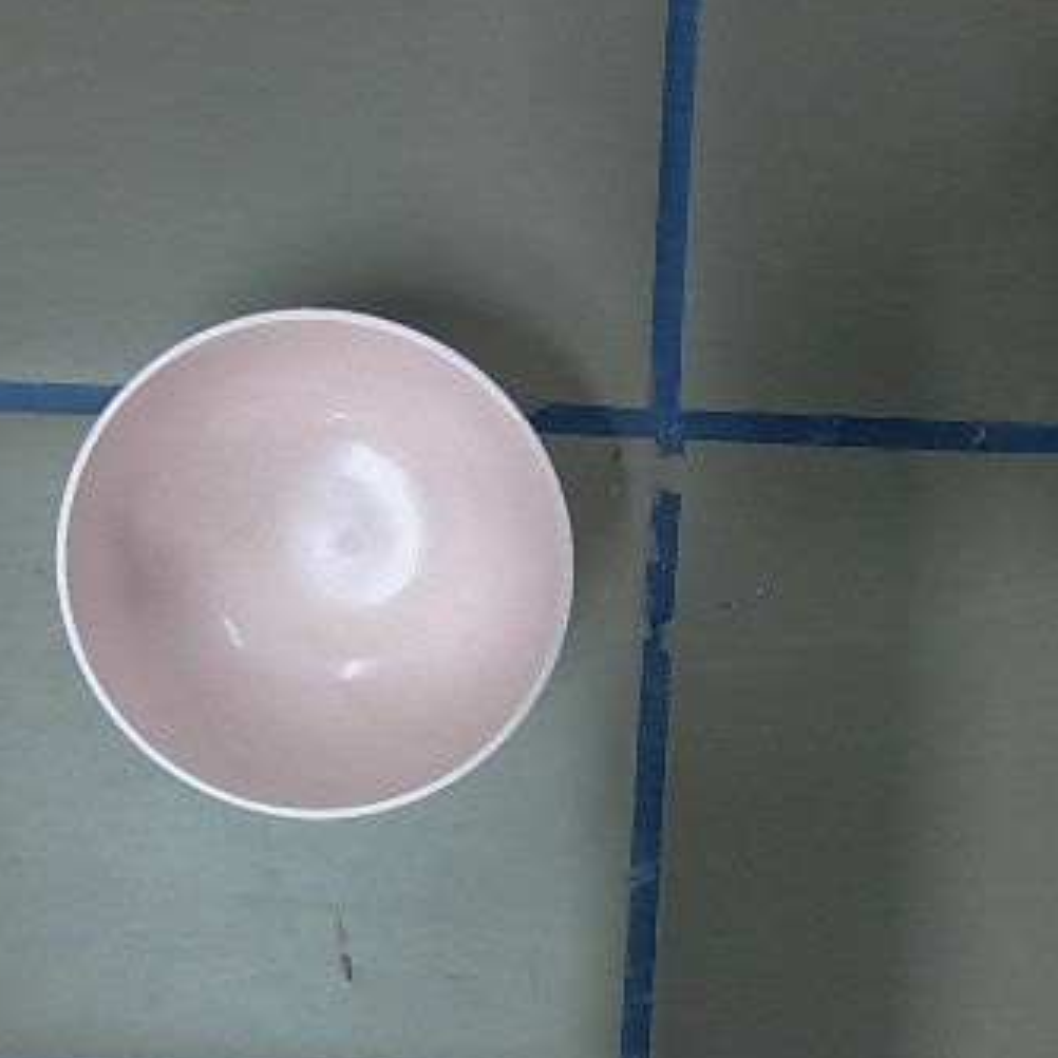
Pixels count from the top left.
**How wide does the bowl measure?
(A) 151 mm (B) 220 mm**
(A)

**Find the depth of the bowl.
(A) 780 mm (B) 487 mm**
(B)

